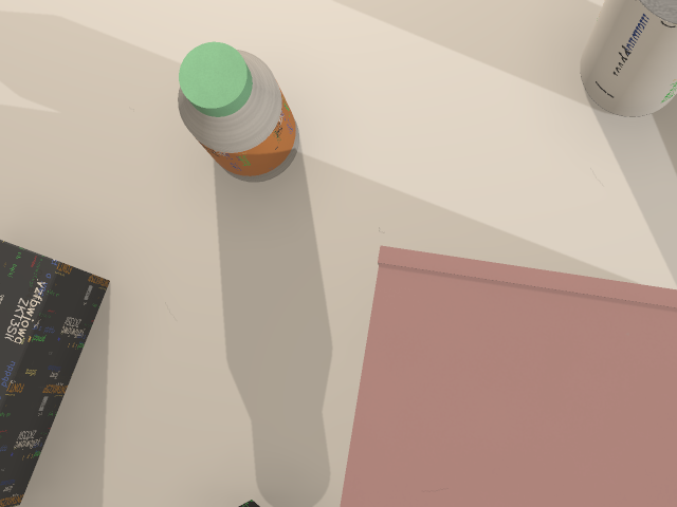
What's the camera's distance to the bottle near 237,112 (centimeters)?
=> About 44.0 centimetres.
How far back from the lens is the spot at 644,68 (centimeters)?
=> It's roughly 44.0 centimetres from the lens.
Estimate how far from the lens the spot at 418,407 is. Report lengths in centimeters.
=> About 29.5 centimetres from the camera.
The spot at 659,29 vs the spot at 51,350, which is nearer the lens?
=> The nearer one is the spot at 659,29.
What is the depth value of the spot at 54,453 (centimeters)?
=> Roughly 51.6 centimetres from the viewpoint.
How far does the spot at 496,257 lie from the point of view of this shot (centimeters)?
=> Roughly 51.0 centimetres from the viewpoint.
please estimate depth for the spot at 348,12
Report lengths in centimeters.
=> Depth: 53.8 centimetres.
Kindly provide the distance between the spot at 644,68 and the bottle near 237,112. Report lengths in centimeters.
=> Just about 18.4 centimetres.
